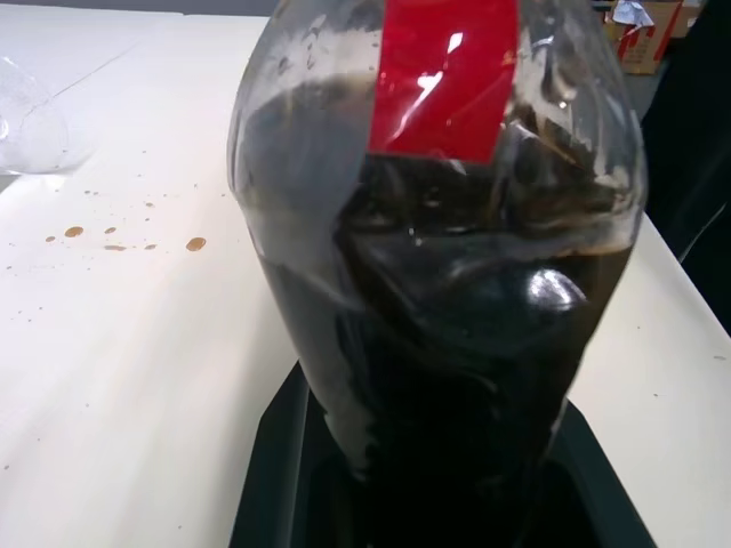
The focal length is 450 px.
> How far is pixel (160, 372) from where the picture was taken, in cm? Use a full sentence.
Relative to the camera, pixel (160, 372) sits at a depth of 17.0 centimetres.
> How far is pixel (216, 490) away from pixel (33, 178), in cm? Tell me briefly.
Straight-line distance, pixel (216, 490) to pixel (33, 178): 24.3 centimetres.
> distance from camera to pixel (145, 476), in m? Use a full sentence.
In camera coordinates, pixel (145, 476) has a depth of 0.142 metres.
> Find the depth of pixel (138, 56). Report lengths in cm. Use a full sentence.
The distance between the lens and pixel (138, 56) is 44.6 centimetres.
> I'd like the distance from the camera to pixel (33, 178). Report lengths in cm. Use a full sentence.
The distance from the camera to pixel (33, 178) is 27.2 centimetres.
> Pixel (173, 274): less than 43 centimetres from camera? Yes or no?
yes
